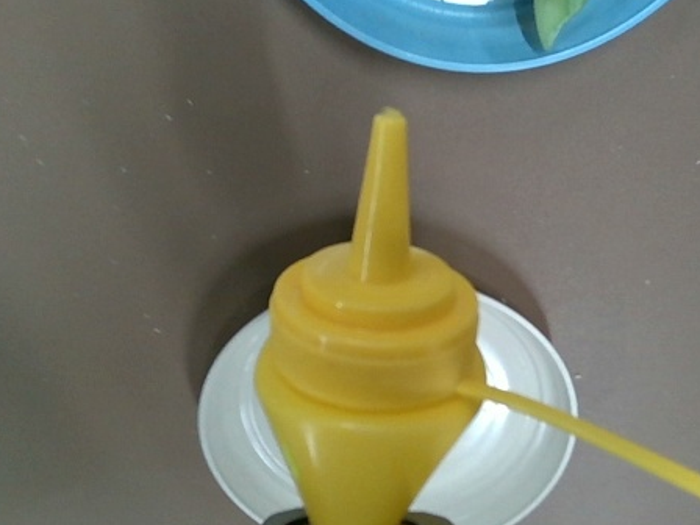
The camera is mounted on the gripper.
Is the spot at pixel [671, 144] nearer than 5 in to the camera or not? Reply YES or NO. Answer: NO
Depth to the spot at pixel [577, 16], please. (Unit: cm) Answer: about 22.6 cm
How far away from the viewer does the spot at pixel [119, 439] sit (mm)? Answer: about 364 mm
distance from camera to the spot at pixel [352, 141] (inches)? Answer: about 10.9 in
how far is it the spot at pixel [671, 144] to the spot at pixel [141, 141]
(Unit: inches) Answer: about 9.5 in
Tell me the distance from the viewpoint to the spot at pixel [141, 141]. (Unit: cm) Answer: about 28.3 cm
